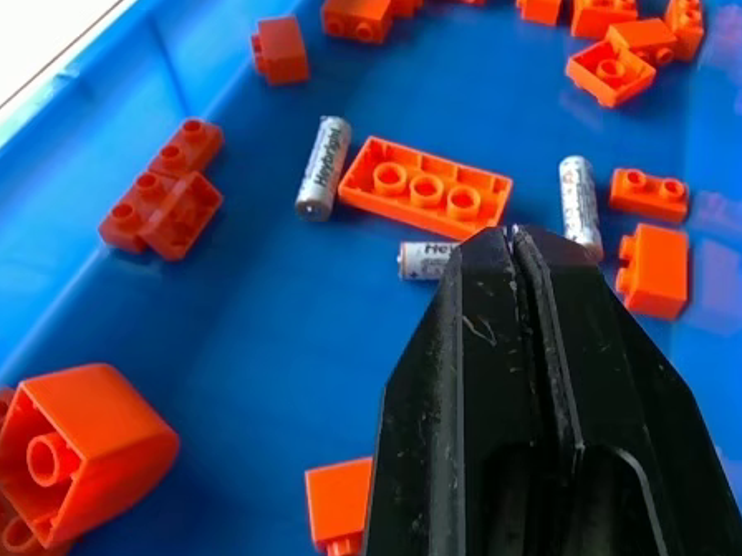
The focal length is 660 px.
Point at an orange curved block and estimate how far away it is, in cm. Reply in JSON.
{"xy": [83, 447], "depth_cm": 15.0}
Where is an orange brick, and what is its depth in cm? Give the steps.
Position in the image: (655, 278)
Edges: (649, 315), (658, 226)
Apparent size = √((658 - 649)² + (315 - 226)²) = 89 px
True size ≈ 3.2 cm
Distance from the camera = focal length · true size / apparent size = 660 · 3.2 / 89 = 23.7 cm
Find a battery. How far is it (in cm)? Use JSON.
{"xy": [323, 171], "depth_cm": 24.1}
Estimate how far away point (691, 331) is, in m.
0.207
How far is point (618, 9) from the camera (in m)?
0.318
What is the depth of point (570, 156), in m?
0.271
